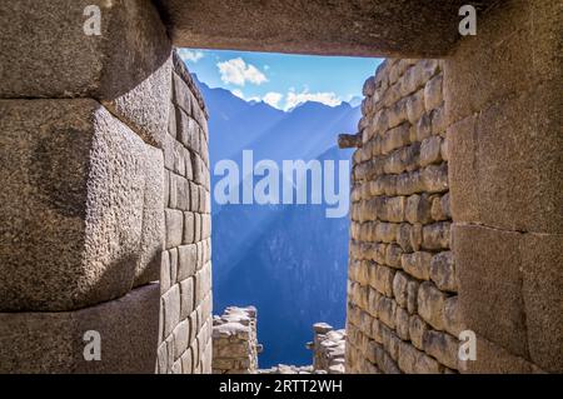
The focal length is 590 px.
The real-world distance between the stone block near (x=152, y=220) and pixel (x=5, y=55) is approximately 0.83 meters.
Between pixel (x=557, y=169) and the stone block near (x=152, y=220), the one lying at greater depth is the stone block near (x=152, y=220).
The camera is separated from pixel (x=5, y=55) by 2.00 meters.
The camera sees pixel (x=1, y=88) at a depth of 1.99 meters.
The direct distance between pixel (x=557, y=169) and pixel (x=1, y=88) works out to 1.93 meters.
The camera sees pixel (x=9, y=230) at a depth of 1.93 meters.
